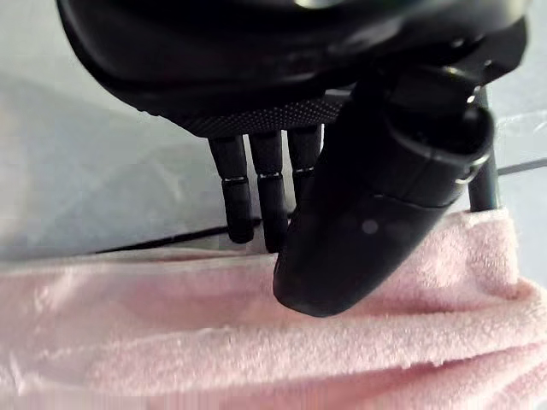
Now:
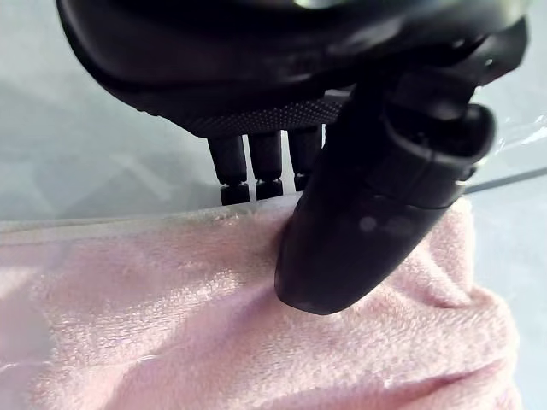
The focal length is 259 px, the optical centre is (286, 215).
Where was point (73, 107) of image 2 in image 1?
hidden
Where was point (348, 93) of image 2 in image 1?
on the gripper
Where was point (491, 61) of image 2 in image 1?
on the gripper
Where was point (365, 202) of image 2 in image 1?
on the gripper
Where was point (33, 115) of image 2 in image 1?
[103, 105]
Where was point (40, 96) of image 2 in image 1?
hidden
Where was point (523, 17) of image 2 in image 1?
on the gripper
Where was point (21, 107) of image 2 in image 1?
[91, 97]
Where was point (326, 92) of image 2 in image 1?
on the gripper
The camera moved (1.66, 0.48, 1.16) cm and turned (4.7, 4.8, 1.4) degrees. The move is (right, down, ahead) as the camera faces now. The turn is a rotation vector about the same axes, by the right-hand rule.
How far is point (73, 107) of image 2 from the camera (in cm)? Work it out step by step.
Same point in image 1: hidden, so can't triangulate
Depth by eye ~ 16.7 cm
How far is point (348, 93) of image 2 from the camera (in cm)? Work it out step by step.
Same point in image 1: it moves with the camera, so can't triangulate
Depth by eye ~ 5.7 cm
